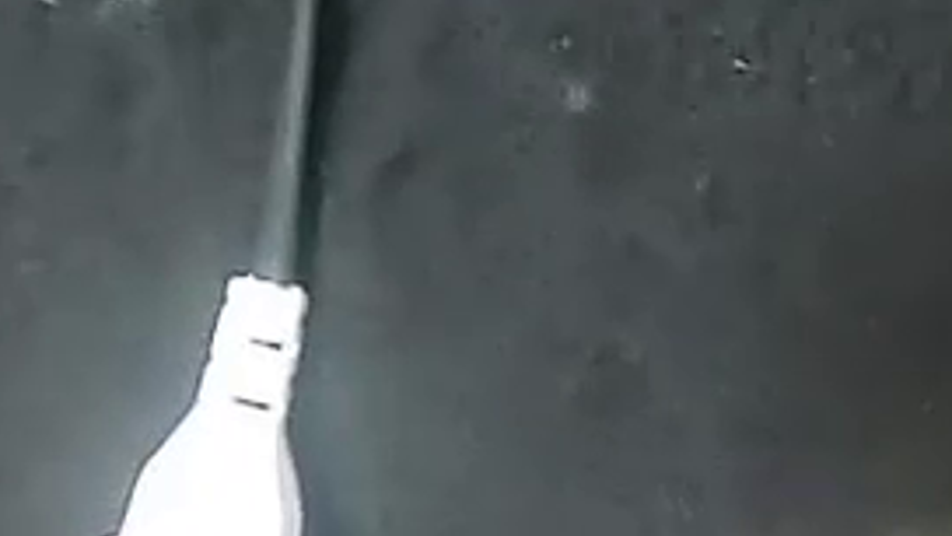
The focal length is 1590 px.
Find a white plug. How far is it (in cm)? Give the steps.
Pixel: (211, 520)
Endpoints: (126, 509), (298, 507)
Apparent size = sqrt((298 - 126)^2 + (509 - 507)^2) = 172 px
Real size: about 1.9 cm
Distance = focal length * real size / apparent size = 1590 * 1.9 / 172 = 17.6 cm
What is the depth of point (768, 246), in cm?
17.7
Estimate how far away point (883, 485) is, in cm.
17.8
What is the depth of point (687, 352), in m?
0.181
